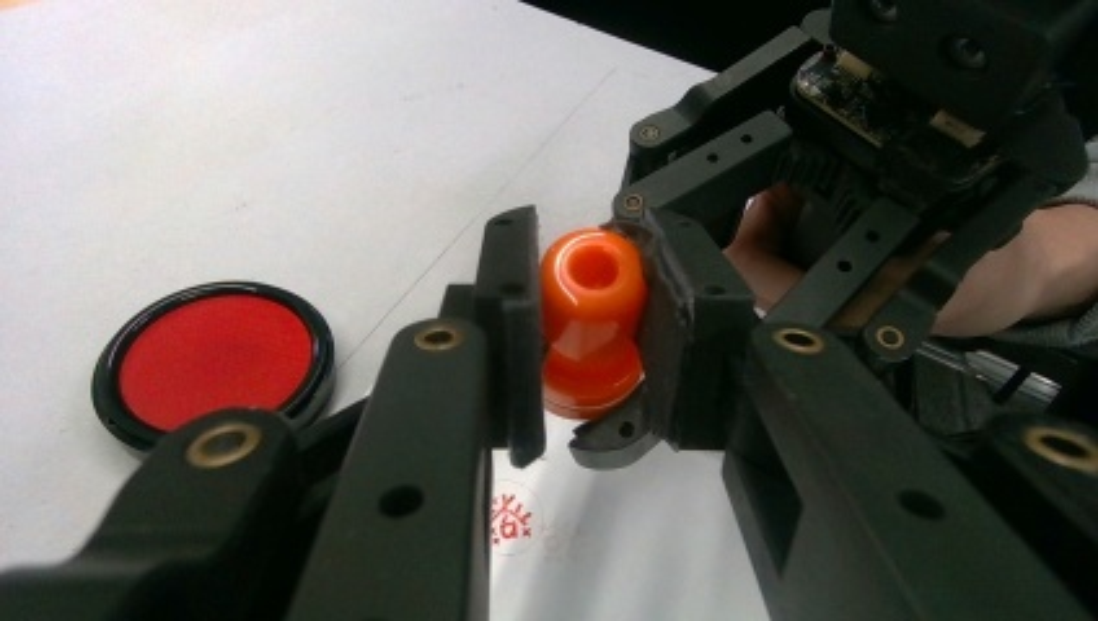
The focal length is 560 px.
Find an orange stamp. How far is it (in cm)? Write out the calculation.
Pixel: (594, 319)
Edges: (594, 228), (594, 417)
Size in pixels = 417 − 228 = 189 px
Actual size ≈ 3.6 cm
Depth = focal length × actual size ÷ size in pixels = 560 × 3.6 ÷ 189 = 10.7 cm
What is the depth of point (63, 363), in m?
0.181
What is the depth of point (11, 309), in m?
0.190
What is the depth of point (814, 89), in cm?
13.3
